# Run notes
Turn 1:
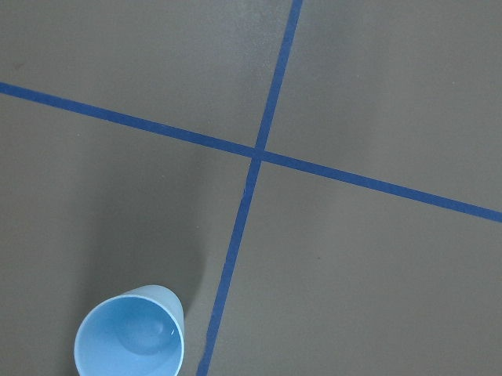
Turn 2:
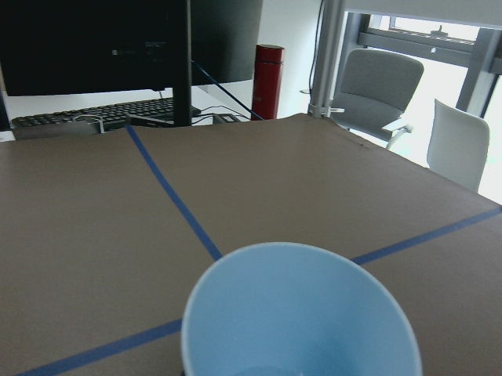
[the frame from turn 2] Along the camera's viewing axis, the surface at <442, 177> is 56.5 cm out.
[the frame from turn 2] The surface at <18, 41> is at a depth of 56.1 cm.
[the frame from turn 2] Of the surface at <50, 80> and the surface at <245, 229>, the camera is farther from the surface at <50, 80>.
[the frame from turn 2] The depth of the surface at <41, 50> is 58.5 cm.
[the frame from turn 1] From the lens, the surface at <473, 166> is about 38.1 cm away.
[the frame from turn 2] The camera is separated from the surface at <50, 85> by 61.5 cm.
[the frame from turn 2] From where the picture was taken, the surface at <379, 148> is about 65.6 cm away.
